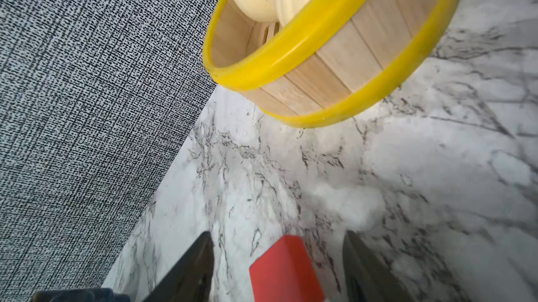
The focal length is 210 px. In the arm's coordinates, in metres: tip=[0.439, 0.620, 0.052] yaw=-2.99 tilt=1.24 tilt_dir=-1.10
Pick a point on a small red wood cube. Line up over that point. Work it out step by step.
Small red wood cube: pixel (285, 273)
Spot straight below the gripper: (308, 250)
Offset right in the picture ≈ -0.009 m
Offset up in the picture ≈ -0.009 m
Picture right, in the arm's axes = (cos(yaw), sin(yaw)) = (cos(-2.99), sin(-2.99)) = (-0.989, -0.151)
Picture up, in the arm's axes = (-sin(yaw), cos(yaw)) = (0.151, -0.989)
Move = offset right × picture right + offset up × picture up = -0.009 × (-0.989, -0.151) + (-0.009) × (0.151, -0.989) = (0.008, 0.010) m
Target = tip + move = (0.439, 0.620) + (0.008, 0.010) = (0.447, 0.630) m
Length of the move = √(0.008² + 0.010²) = 0.013 m
Already lined up (within 0.02 m)? 0.013 < 0.02, so yes
